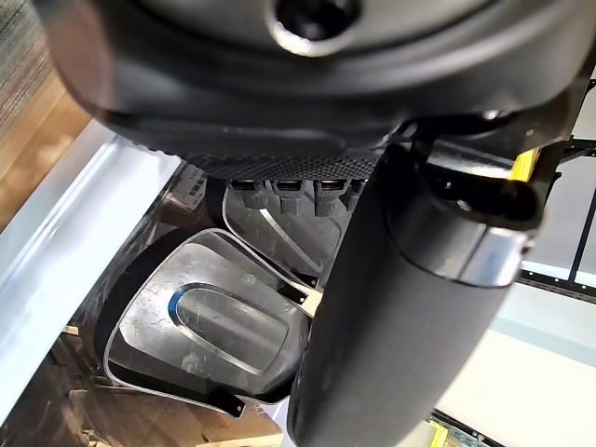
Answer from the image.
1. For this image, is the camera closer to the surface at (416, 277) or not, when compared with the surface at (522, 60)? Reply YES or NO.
NO.
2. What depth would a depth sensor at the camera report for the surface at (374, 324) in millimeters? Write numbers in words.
Seventy-six millimetres.
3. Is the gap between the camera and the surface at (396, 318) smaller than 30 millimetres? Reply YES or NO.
NO.
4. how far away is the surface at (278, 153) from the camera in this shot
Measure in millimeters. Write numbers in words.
Seventy-five millimetres.
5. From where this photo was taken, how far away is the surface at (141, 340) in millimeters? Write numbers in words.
Two hundred seventy-two millimetres.
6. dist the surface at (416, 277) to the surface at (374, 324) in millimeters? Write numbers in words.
Nineteen millimetres.
